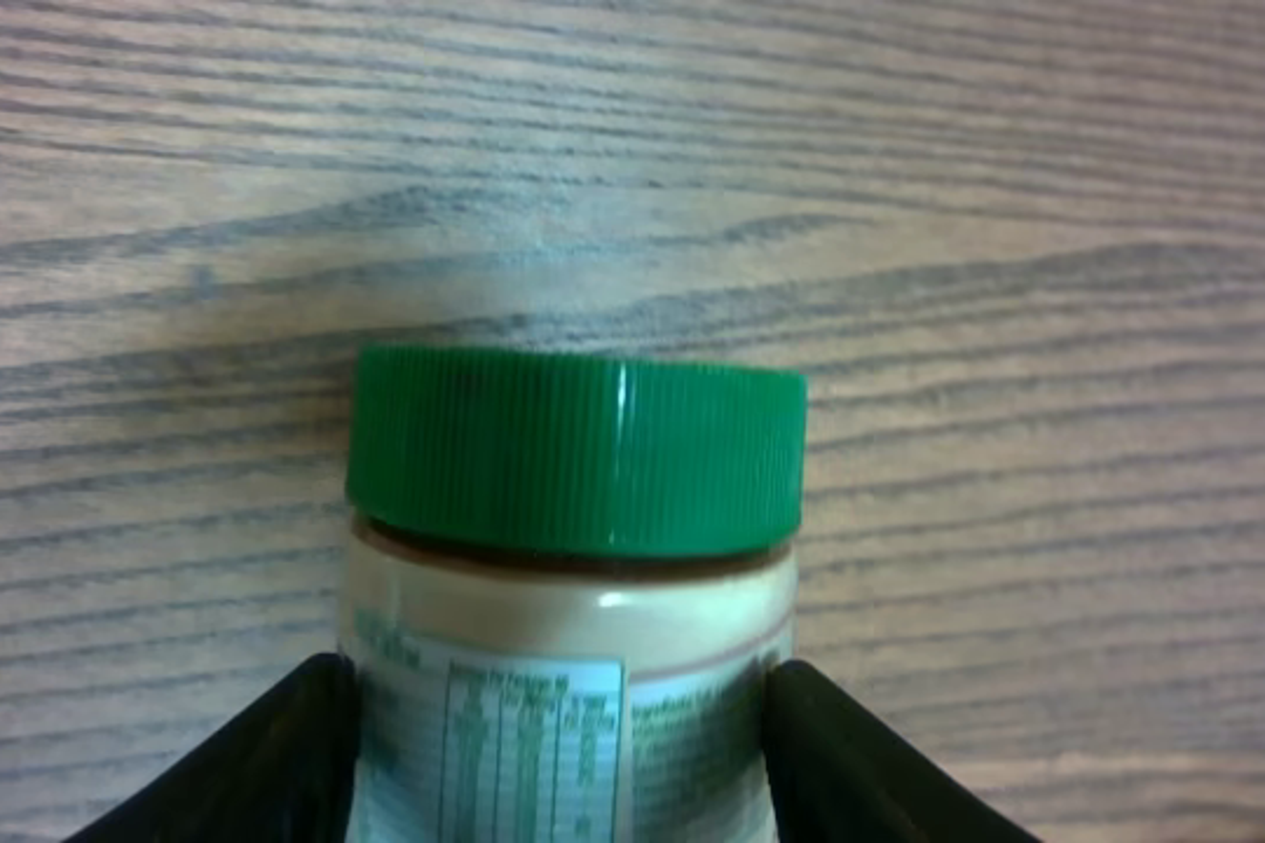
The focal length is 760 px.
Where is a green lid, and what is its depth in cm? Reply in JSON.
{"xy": [523, 453], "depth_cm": 7.1}
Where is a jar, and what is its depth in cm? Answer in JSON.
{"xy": [577, 483], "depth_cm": 7.1}
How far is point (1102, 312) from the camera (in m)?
0.17
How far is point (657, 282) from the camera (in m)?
0.15
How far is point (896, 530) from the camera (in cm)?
16.3
